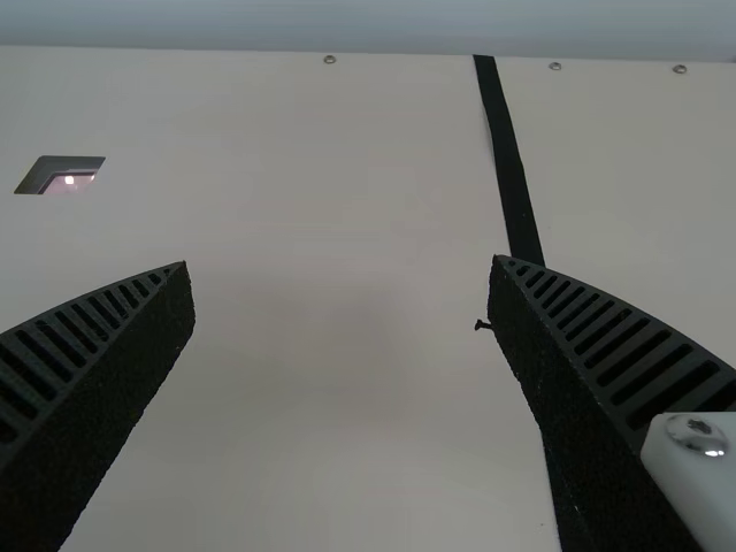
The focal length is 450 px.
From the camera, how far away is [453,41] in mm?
546

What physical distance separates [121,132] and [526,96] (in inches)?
15.90

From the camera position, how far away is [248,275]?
0.329 meters

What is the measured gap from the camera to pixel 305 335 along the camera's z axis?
30.1cm

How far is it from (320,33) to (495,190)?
0.321m

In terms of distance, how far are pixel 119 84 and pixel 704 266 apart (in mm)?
575

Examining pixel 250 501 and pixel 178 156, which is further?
pixel 178 156

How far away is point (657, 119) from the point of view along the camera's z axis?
44.4 cm

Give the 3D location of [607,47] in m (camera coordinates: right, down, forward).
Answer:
(0.289, -0.276, 0.541)

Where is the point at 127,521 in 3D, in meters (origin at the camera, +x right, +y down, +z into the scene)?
(-0.127, 0.129, 0.235)

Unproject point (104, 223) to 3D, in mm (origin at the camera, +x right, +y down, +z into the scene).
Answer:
(-213, -42, 361)

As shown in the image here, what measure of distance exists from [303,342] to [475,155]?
23.4 cm

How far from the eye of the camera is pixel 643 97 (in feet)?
1.531

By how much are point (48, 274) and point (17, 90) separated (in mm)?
276

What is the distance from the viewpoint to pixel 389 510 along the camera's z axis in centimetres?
23.9

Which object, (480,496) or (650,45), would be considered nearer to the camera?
(480,496)

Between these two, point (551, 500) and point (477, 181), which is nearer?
point (551, 500)

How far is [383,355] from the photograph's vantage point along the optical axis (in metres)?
0.292

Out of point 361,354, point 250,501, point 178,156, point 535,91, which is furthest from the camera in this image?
point 535,91

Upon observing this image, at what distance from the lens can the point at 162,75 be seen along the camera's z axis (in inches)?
19.32

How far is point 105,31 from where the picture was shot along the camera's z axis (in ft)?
1.819

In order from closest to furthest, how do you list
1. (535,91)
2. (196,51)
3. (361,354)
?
1. (361,354)
2. (535,91)
3. (196,51)

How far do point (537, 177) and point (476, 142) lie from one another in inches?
2.66
